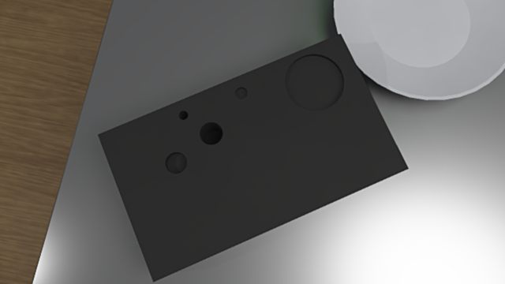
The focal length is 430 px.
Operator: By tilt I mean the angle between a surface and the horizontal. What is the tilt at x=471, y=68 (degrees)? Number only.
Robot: 32
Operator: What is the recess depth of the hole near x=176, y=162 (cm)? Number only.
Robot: 0.8
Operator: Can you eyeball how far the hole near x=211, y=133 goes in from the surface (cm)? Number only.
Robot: 3.4
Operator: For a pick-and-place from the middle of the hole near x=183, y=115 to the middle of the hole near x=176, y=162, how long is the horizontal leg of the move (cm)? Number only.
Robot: 3.8
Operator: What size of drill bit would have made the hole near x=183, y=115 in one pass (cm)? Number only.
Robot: 0.8
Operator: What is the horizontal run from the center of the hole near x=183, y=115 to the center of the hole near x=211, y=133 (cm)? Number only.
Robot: 2.7
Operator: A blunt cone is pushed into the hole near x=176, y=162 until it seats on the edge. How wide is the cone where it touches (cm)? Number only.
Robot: 1.7
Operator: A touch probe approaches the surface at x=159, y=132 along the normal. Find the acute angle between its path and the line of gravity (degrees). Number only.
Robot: 0
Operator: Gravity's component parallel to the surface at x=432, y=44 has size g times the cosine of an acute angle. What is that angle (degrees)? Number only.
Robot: 90
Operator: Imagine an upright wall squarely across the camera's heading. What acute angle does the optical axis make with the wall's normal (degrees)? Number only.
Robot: 80
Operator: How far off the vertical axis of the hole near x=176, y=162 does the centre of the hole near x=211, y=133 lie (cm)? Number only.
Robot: 3.6
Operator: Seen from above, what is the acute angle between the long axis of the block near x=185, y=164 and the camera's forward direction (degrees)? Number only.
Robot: 69
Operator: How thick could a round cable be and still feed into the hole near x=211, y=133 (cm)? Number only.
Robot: 1.8
